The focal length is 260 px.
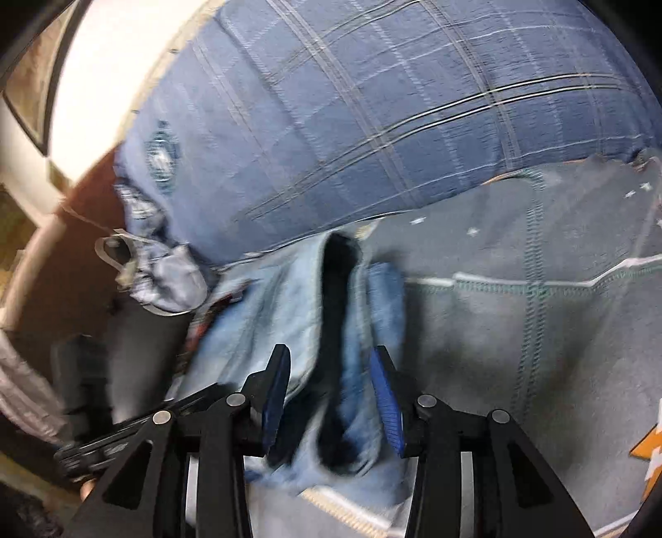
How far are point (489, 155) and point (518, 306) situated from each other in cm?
19.5

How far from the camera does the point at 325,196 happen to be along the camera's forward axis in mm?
342

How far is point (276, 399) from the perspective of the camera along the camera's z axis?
0.270 ft

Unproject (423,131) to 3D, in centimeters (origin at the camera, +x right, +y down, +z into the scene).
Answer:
(10.9, -17.6, 24.0)

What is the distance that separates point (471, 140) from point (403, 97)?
9.1cm

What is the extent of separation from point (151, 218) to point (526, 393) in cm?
67.1

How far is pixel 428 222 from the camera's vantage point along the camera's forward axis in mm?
268

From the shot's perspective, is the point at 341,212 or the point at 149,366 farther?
the point at 149,366

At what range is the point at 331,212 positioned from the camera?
0.360 metres

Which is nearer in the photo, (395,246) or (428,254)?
(428,254)

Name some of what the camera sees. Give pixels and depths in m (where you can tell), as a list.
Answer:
- brown headboard (62, 290)
- plaid pillow (372, 104): 0.238 m

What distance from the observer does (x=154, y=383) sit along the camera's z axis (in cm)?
38.6

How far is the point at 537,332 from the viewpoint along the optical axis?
0.408 ft

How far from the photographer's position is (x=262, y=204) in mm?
382

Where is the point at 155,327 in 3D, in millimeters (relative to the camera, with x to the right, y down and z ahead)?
(-359, 88, 438)

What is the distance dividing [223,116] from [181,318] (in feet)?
1.286

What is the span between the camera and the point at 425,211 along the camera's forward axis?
0.287 metres

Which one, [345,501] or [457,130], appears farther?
[457,130]
